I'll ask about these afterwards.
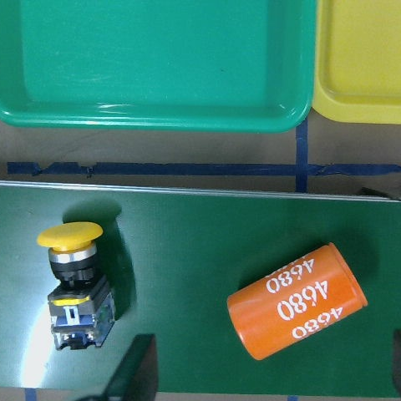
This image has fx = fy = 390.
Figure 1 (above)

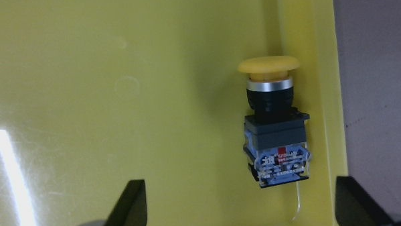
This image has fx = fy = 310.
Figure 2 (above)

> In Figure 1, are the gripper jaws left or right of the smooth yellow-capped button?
right
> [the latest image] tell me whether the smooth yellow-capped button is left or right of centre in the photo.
right
